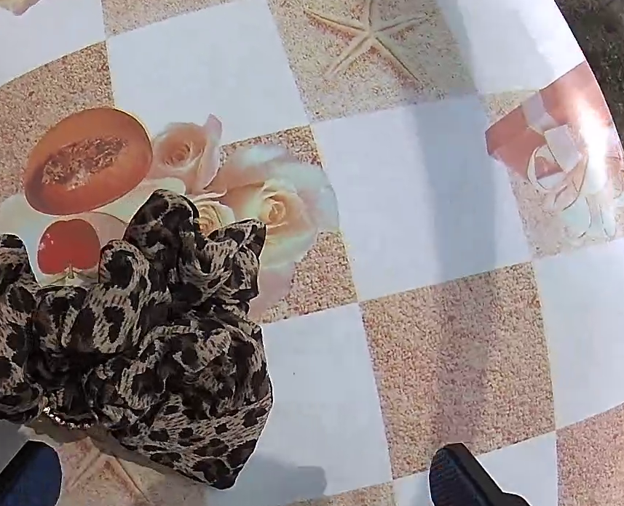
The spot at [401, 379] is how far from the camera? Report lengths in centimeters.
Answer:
14.3 cm
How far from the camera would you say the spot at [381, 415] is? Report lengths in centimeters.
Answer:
14.2 cm
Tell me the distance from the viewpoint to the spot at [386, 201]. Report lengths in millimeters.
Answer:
150 mm
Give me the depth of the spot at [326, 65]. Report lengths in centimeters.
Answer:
15.4 cm
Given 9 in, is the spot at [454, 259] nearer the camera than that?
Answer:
Yes
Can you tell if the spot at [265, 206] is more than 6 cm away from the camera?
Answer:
Yes
